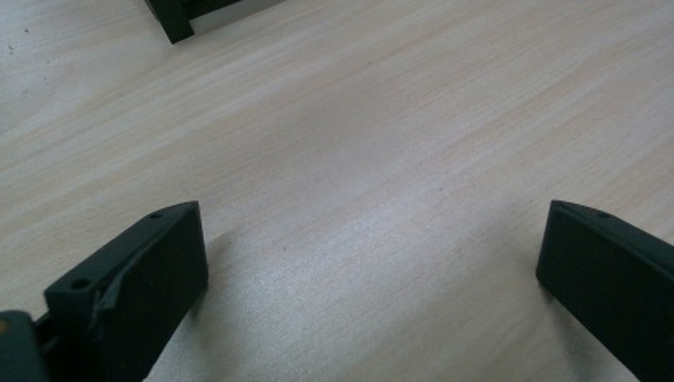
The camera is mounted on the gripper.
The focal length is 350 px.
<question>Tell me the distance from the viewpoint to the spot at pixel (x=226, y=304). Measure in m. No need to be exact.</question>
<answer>0.10</answer>
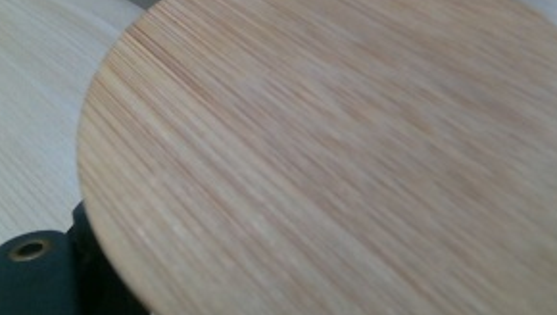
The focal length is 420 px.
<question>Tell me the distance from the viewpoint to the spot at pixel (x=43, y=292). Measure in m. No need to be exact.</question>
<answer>0.06</answer>
